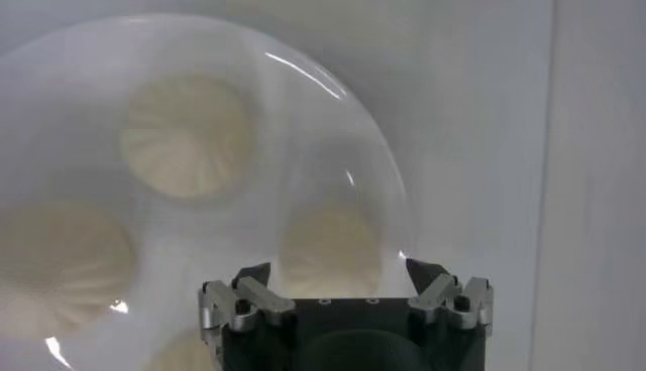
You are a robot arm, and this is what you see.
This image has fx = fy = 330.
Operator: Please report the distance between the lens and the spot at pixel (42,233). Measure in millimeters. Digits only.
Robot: 201
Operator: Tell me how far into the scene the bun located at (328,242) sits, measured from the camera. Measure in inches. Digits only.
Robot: 10.2
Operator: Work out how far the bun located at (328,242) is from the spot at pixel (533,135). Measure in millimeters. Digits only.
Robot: 242
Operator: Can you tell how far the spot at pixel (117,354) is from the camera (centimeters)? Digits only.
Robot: 21.6
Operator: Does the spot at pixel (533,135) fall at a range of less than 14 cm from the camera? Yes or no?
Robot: No.
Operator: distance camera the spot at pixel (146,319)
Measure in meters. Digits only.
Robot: 0.222
